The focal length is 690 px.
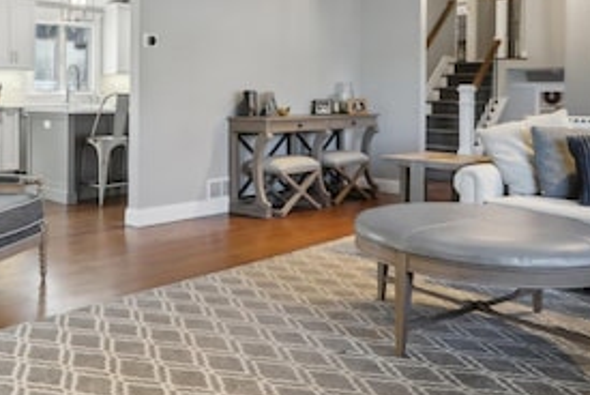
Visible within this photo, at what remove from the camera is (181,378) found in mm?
2663

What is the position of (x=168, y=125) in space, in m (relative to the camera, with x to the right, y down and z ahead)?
(-1.01, -0.57, 5.41)

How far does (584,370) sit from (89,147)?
4.49 m

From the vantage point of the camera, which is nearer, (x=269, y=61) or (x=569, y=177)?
(x=569, y=177)

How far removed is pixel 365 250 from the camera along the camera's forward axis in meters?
3.12

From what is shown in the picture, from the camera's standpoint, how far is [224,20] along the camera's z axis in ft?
19.0

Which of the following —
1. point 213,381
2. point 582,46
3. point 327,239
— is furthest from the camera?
point 582,46

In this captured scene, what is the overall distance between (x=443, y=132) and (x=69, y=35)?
16.8 ft

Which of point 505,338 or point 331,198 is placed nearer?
point 505,338

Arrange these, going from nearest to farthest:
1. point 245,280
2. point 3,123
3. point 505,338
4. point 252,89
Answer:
point 505,338 < point 245,280 < point 252,89 < point 3,123

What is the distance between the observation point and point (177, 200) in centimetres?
559

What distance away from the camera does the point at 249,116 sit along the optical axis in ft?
19.3

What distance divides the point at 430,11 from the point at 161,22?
22.4 feet

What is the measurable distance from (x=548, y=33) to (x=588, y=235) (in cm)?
854

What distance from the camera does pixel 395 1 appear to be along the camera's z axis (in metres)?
7.09

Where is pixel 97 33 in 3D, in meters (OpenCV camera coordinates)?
(-2.75, -2.28, 9.19)

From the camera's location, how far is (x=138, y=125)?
5.17m

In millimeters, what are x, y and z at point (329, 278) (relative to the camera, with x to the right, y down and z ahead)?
(169, 436, 4115)

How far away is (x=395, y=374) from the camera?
9.34ft

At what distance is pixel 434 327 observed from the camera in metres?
3.39

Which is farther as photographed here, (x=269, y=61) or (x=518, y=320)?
(x=269, y=61)

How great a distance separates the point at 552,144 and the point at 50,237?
10.7ft

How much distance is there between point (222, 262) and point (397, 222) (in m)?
1.51
